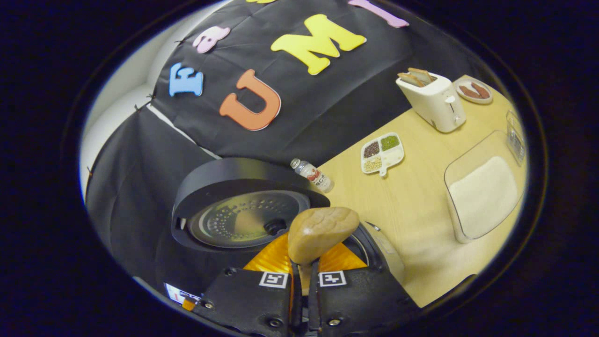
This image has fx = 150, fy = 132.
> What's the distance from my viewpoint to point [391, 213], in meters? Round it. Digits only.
0.32
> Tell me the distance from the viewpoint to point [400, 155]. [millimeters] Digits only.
386
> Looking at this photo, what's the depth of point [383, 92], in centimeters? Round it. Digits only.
50
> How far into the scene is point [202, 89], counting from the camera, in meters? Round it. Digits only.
0.54
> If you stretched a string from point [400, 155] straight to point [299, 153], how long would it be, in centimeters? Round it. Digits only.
50
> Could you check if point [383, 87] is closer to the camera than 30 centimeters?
No
